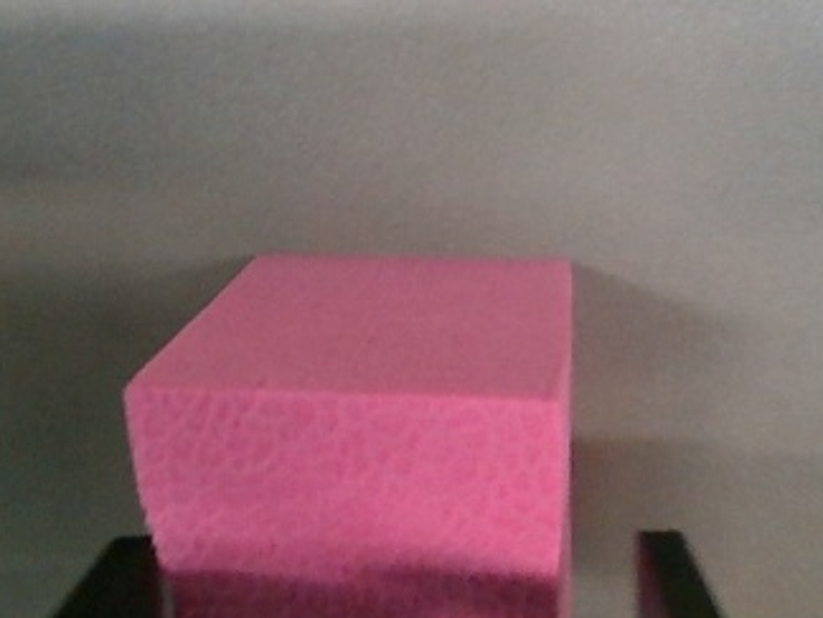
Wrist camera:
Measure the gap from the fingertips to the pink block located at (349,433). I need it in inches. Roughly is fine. 2
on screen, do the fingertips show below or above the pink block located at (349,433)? below
